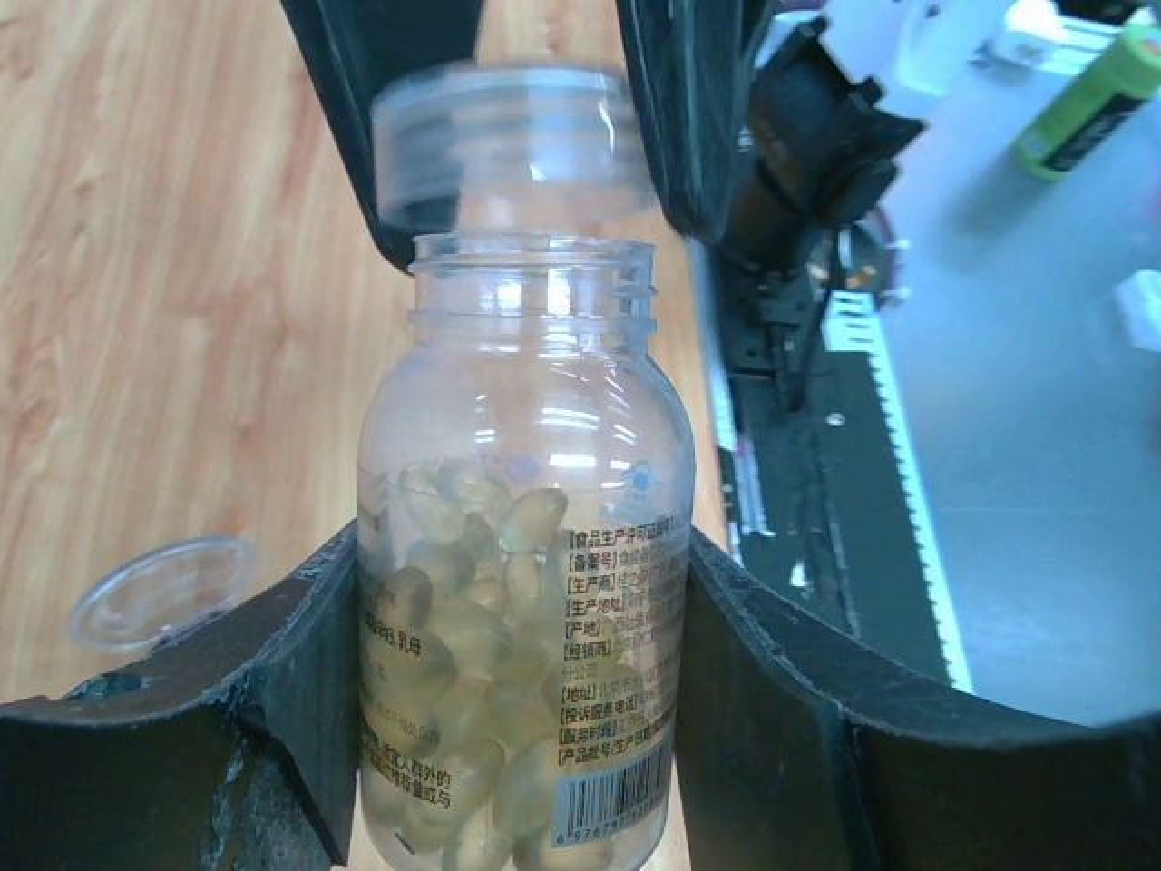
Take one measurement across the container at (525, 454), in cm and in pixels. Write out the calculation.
Real span ≈ 4.7 cm
Opposite edges: (359, 466), (693, 474)
Span in the image = √((693 − 359)² + (474 − 466)²) = 334 px
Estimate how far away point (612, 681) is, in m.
0.104
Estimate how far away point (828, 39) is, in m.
0.403
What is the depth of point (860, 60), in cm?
38.8
